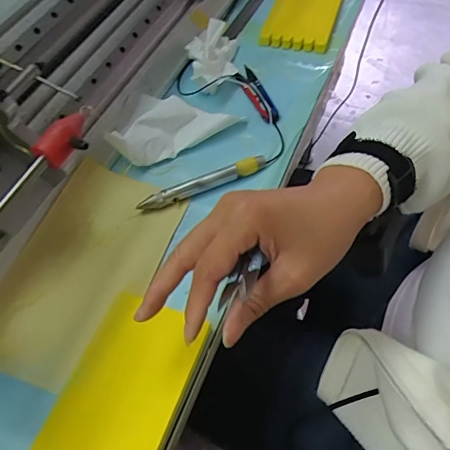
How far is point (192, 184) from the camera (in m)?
0.38
